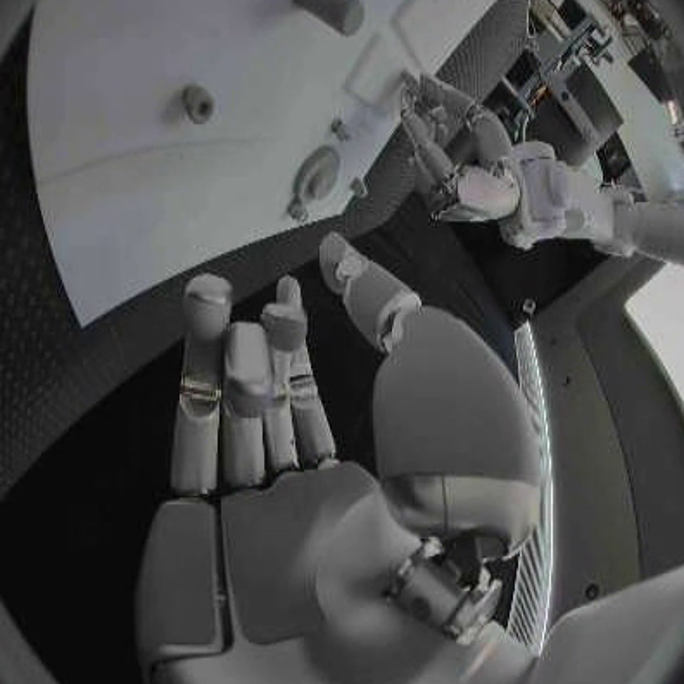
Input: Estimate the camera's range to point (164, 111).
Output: 6.6 cm
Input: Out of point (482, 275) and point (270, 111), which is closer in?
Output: Point (270, 111)
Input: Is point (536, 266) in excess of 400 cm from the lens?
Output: Nope
